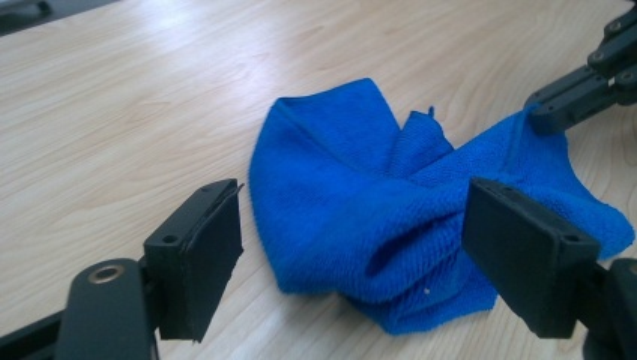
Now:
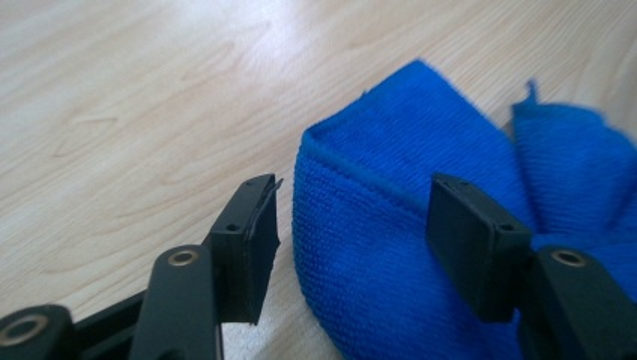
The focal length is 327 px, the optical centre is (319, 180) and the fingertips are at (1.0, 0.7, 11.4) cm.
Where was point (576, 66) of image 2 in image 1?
[455, 85]
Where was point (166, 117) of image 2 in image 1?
[201, 103]
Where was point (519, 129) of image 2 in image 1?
[406, 123]
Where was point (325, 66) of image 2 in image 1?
[304, 79]
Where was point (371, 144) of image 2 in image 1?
[323, 117]
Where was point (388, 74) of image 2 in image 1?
[344, 82]
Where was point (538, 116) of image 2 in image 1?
[416, 118]
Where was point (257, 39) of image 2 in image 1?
[261, 62]
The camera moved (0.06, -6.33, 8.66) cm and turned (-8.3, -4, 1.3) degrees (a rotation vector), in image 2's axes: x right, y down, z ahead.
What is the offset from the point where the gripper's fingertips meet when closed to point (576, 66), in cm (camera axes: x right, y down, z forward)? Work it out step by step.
Match in image 1: (455, 85)
Lens distortion: small
With the camera's turn undone = (455, 85) rotated by (8.3, 4, -1.3) degrees = (488, 23)
Disparity in x = 488 - 576 = -88 px
Pixels from centre = 488 - 319 = 169 px
Depth = (focal length * move right - pixels from centre * move ahead) / disparity = (327 * 0.06 - 169 * 8.66) / (-88) = (19.62 - 1463.54) / (-88) = -1443.92 / (-88) = 16.4 cm
Right of the camera = (x - centre x) * depth / focal length = (576 - 319) * 16.4 / 327 = 12.9 cm
Down from the camera = (y - centre y) * depth / focal length = (66 - 180) * 16.4 / 327 = -5.7 cm
Offset = (right, down, depth) - fingertips = (12.9, -5.7, 16.4) - (1.0, 0.7, 11.4) = (11.9, -6.4, 5.0) cm
Would the fingertips close on that exact spot? no
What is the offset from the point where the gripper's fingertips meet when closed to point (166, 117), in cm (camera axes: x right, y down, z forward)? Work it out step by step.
Match in image 1: (201, 103)
Lens distortion: small
With the camera's turn undone = (201, 103) rotated by (8.3, 4, -1.3) degrees = (219, 56)
Disparity in y = 56 - 117 = -61 px
Pixels from centre = 56 - 180 = -124 px
Depth = (focal length * move down - pixels from centre * move ahead) / disparity = (327 * (-6.33) - (-124) * 8.66) / (-61) = (-2069.91 - (-1073.84)) / (-61) = -996.07 / (-61) = 16.3 cm
Right of the camera = (x - centre x) * depth / focal length = (166 - 319) * 16.3 / 327 = -7.6 cm
Down from the camera = (y - centre y) * depth / focal length = (117 - 180) * 16.3 / 327 = -3.1 cm
Offset = (right, down, depth) - fingertips = (-7.6, -3.1, 16.3) - (1.0, 0.7, 11.4) = (-8.6, -3.8, 4.9) cm
Would the fingertips close on that exact spot? no
